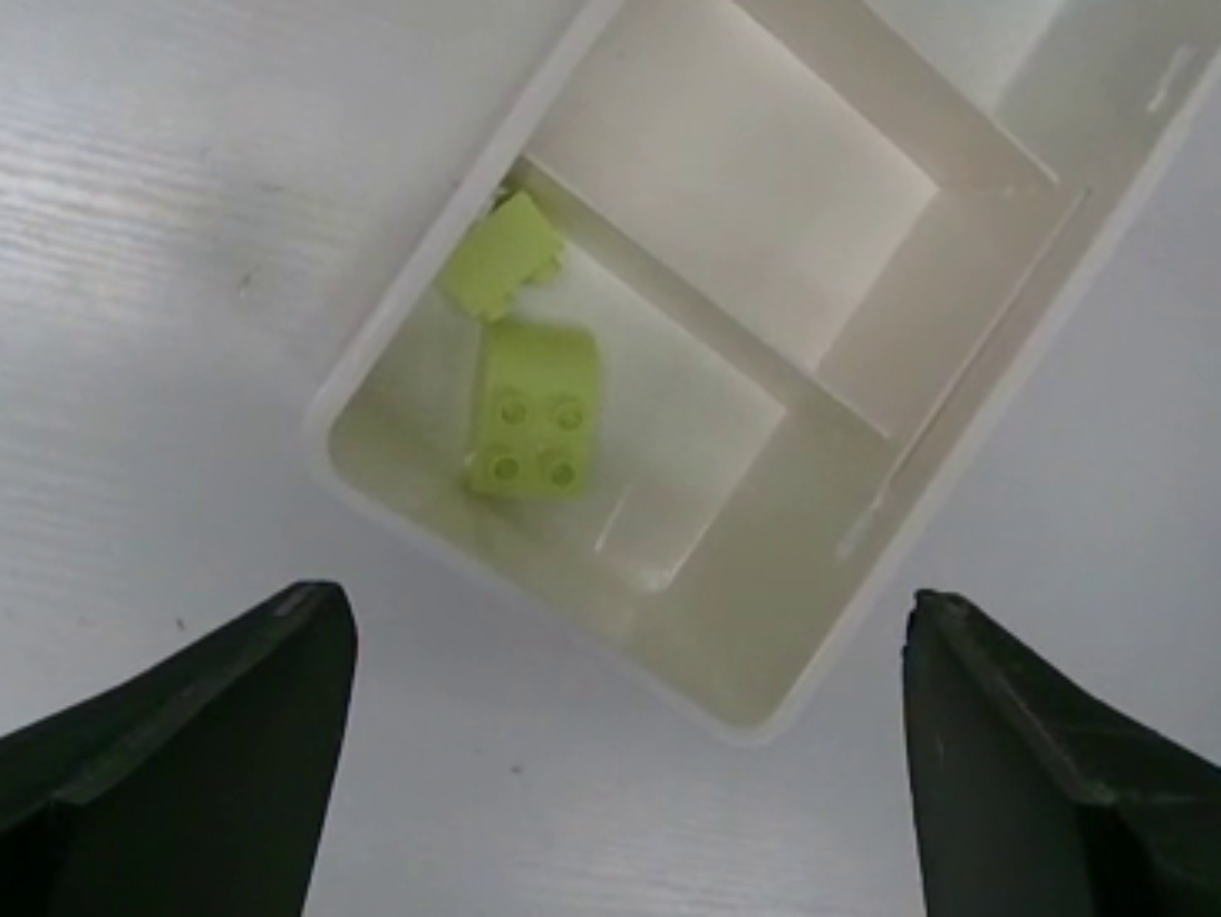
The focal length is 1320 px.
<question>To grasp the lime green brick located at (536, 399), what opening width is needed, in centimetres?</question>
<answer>3.3</answer>
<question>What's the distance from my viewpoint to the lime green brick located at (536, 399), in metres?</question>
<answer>0.366</answer>
